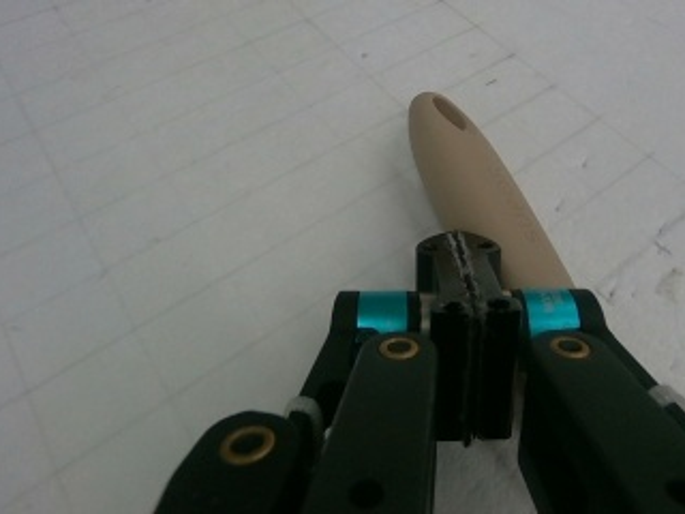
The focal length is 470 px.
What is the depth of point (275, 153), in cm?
13.6
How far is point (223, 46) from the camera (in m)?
0.159
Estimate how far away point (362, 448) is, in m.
0.050
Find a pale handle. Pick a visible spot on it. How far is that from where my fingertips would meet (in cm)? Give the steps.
Where the fingertips would meet: pixel (443, 292), depth ≈ 11.2 cm
Pale handle: pixel (478, 198), depth ≈ 10.1 cm
Ahead = object depth − fingertip depth = 10.1 − 11.2 = -1.1 cm
Right of the fingertips ≈ 0.7 cm
Down from the fingertips ≈ -2.1 cm
Distance = √(ahead² + right² + down²) = √((-1.1)² + 0.7² + (-2.1)²) = 2.5 cm
